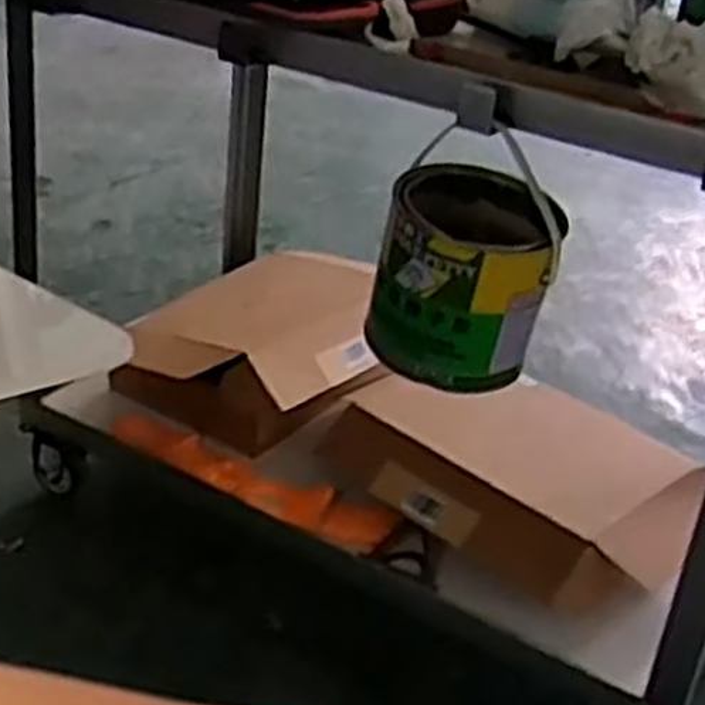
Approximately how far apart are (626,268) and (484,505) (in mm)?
1171

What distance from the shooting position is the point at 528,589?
3.870 feet

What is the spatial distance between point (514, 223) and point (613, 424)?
34.8 cm

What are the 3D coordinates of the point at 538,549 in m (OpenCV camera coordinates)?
(0.199, 0.211, 1.187)

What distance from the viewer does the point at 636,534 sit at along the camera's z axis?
121.3 centimetres

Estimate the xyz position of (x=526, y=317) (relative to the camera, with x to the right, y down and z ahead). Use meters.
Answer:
(0.153, -0.031, 0.967)

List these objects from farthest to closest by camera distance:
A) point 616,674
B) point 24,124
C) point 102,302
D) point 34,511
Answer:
point 102,302
point 34,511
point 24,124
point 616,674

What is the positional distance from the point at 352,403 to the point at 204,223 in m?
0.912

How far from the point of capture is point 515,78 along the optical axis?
3.098 feet

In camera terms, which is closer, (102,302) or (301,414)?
(301,414)

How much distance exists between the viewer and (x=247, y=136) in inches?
64.48

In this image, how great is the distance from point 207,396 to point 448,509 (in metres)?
0.343

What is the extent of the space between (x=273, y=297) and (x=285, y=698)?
503mm

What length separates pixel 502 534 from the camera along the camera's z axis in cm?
121.0

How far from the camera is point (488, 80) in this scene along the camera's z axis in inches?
37.12

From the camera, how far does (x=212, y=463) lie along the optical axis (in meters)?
1.352

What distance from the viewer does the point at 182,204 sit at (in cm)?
225.4

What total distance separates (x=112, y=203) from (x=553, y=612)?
1441 mm

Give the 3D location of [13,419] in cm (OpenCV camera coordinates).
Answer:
(-44.5, 8.7, 145.8)

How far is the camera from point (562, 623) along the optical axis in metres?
1.134

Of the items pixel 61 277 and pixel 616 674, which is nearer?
pixel 616 674

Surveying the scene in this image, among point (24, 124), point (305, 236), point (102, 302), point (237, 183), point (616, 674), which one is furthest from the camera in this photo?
point (305, 236)

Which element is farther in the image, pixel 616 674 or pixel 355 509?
pixel 355 509
